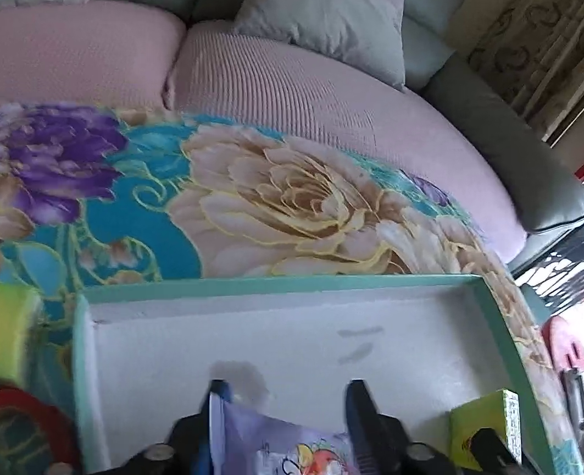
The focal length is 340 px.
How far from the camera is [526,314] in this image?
12.57 inches

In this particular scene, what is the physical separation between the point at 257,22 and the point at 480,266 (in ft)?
1.87

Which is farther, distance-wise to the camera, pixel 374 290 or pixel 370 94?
pixel 370 94

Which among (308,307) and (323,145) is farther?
(323,145)

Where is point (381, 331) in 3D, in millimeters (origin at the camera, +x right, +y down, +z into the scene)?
(58, 59, 207)

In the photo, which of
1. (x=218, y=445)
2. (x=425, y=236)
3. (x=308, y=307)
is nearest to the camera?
(x=218, y=445)

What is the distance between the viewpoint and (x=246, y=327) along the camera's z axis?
17.0 centimetres

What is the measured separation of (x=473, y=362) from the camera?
22.7 cm

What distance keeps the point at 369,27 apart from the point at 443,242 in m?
0.57

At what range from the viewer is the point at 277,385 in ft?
0.52

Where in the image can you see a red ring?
[17,447]

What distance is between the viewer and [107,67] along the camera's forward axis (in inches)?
12.94

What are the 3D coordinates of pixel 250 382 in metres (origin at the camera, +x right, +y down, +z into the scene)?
(-0.020, 0.070, 0.153)

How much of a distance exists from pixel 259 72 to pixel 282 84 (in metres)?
0.04

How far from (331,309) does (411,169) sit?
0.31m

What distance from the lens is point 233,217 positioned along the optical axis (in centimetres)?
22.5

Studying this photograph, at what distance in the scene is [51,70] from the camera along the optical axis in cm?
27.8

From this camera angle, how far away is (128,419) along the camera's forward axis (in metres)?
0.12
